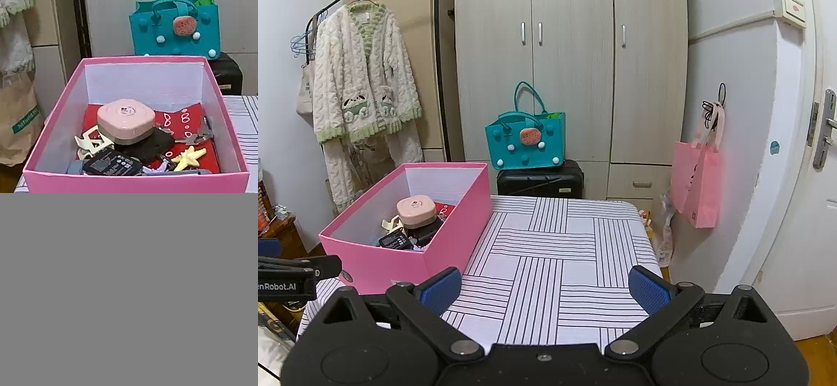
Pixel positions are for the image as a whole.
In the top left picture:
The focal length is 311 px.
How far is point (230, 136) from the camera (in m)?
0.325
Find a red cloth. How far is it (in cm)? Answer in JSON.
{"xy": [180, 122], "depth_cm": 50.0}
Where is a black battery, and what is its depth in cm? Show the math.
Pixel: (112, 166)
Endpoints: (83, 161), (141, 162)
Span in pixels = sqrt((141 - 83)**2 + (162 - 161)**2) = 58 px
Real span ~ 7.6 cm
Depth = focal length * real span / span in pixels = 311 * 7.6 / 58 = 40.8 cm
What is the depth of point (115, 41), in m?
1.221
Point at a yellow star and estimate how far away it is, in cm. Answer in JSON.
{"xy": [191, 157], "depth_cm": 39.0}
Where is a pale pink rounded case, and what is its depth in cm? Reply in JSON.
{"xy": [125, 120], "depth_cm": 42.3}
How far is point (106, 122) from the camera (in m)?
0.421
